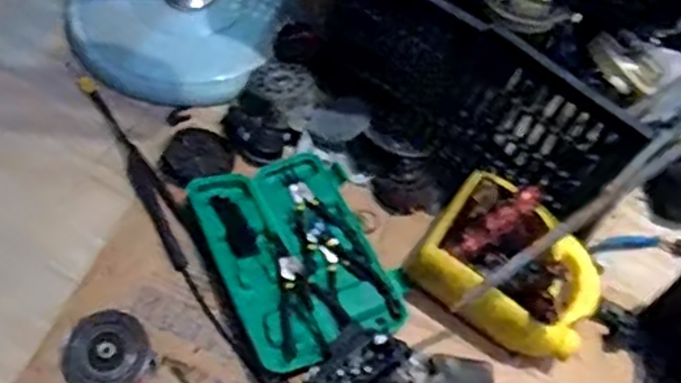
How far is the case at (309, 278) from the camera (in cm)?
100.5
